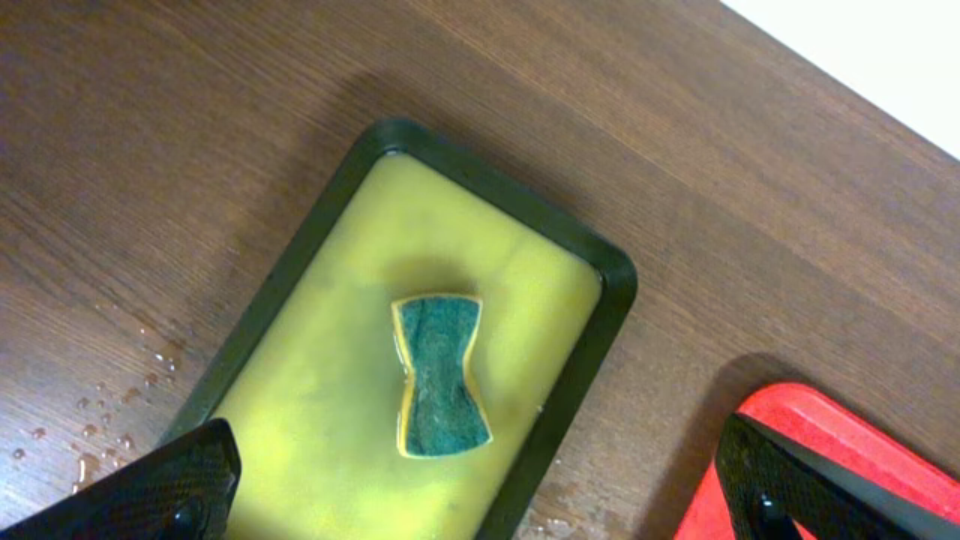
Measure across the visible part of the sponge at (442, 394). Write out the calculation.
Actual span ≈ 9.1 cm
Opposite edges: (438, 294), (445, 454)
Span in pixels = √((445 − 438)² + (454 − 294)²) = 160 px
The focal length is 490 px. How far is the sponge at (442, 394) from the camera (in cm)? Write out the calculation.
Distance from the camera = focal length × actual span ÷ span in pixels = 490 × 9.1 ÷ 160 = 27.9 cm
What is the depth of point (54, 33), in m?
0.299
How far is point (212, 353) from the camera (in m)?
0.292
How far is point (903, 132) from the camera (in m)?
0.393
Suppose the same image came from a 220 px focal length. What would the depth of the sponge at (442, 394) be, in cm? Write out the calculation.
Distance from the camera = focal length × actual span ÷ span in pixels = 220 × 9.1 ÷ 160 = 12.5 cm
